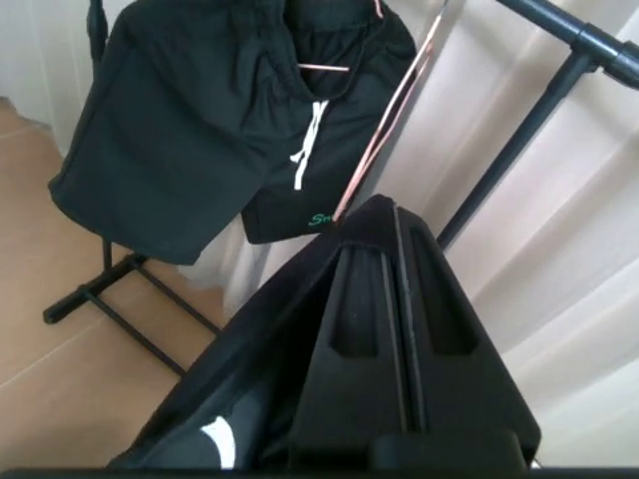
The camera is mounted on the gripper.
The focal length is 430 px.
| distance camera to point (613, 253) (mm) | 679 |
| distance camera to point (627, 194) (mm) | 649 |
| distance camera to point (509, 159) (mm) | 502 |
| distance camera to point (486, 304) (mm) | 939 |
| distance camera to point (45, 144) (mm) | 1726 |
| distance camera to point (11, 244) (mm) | 1428 |
